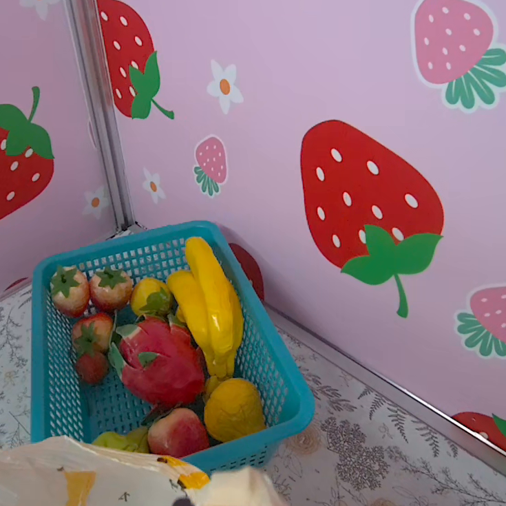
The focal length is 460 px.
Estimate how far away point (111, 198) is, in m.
0.910
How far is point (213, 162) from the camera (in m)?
0.674
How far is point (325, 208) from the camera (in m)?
0.557
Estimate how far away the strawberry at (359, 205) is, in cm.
49.6
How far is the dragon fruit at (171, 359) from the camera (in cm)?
51.5
